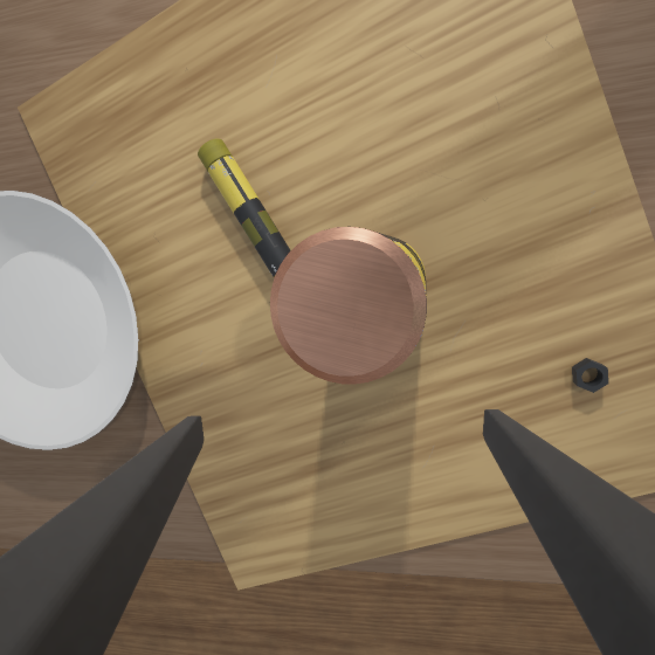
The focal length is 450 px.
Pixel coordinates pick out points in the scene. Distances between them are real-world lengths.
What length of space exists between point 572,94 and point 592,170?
1.62 inches

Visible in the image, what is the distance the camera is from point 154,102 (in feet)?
0.937

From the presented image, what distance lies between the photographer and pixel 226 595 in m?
1.187

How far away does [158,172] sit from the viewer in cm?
29.3

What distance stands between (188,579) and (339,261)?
132.2cm

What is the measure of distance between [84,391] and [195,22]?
256 millimetres

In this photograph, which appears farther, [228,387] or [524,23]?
[228,387]

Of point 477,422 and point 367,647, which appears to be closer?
point 477,422

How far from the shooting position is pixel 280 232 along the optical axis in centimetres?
28.3

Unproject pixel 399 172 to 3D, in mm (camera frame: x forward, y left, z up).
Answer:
(262, -42, 90)

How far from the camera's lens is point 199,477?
32.8cm

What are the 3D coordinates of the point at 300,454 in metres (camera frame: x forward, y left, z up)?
(0.307, 0.019, -0.087)

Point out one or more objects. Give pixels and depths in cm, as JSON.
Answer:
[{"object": "nut", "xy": [597, 381], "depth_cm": 25.5}, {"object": "can", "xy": [350, 304], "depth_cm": 14.5}, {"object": "marker", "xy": [243, 204], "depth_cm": 26.7}, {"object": "plate", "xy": [60, 326], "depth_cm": 32.5}]

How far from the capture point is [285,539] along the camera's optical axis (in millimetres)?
321

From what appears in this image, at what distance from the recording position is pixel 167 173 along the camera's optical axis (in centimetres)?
29.2

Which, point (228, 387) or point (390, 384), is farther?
point (228, 387)

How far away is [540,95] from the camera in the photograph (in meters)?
0.241

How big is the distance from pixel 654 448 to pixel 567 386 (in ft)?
0.195
